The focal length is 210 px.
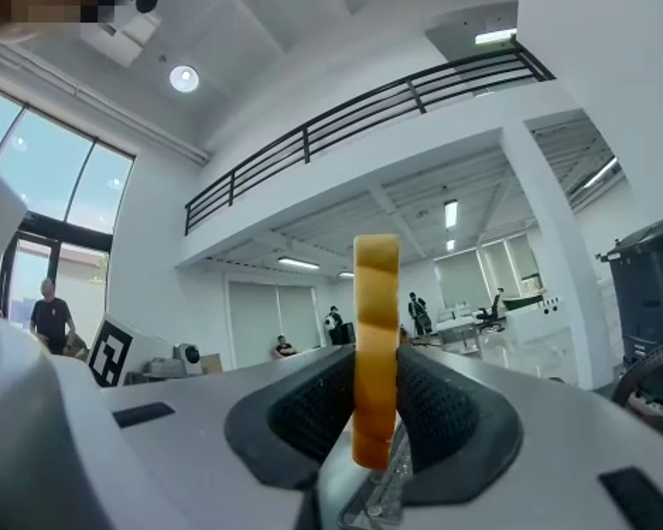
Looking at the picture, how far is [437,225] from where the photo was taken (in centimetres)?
424.4

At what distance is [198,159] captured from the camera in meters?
4.205

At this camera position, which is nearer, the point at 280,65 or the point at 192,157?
the point at 280,65

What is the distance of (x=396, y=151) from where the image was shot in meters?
1.791

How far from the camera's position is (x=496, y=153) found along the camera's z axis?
1966mm

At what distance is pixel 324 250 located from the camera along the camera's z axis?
15.465 feet

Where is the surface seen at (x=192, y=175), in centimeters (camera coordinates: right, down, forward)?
(-310.3, -184.1, 421.8)

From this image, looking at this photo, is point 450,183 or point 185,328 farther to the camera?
point 185,328

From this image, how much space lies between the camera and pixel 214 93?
3.554m

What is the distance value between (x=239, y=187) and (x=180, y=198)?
5.722 ft

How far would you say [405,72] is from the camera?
2.154m

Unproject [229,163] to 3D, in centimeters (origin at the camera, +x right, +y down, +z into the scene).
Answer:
(-195.4, -182.5, 366.6)

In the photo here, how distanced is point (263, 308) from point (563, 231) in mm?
5796

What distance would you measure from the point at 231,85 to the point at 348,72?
259.8cm

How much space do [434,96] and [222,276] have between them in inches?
197.82

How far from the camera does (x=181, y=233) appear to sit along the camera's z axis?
3.876m

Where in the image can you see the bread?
(373,335)

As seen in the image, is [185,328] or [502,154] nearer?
[502,154]
